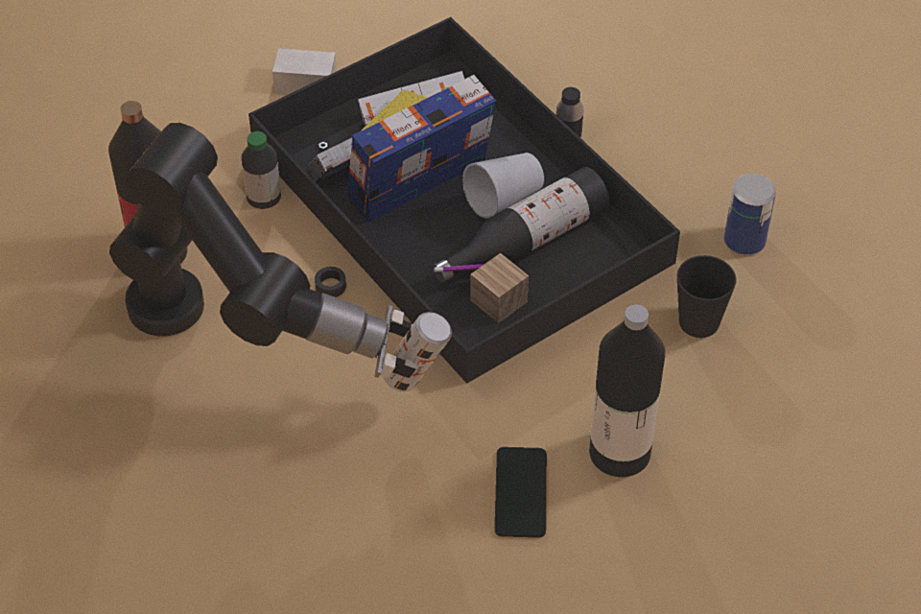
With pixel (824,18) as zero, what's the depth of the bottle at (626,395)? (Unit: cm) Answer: -76 centimetres
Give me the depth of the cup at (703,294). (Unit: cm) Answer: 269 centimetres
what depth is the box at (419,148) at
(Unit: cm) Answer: 274 centimetres
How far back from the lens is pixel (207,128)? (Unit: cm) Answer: 296 centimetres
